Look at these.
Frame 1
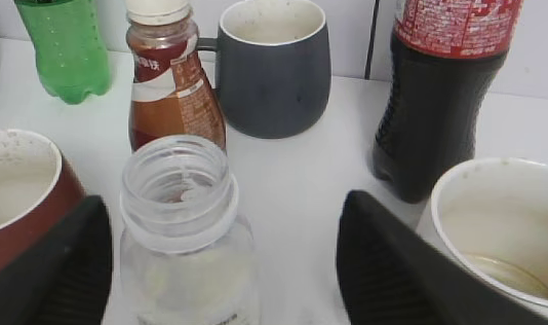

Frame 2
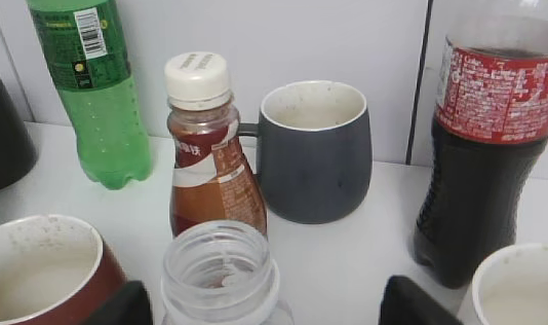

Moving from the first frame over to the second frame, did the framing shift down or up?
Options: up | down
up

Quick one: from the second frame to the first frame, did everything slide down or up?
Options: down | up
up

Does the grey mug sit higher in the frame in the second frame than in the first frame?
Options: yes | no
no

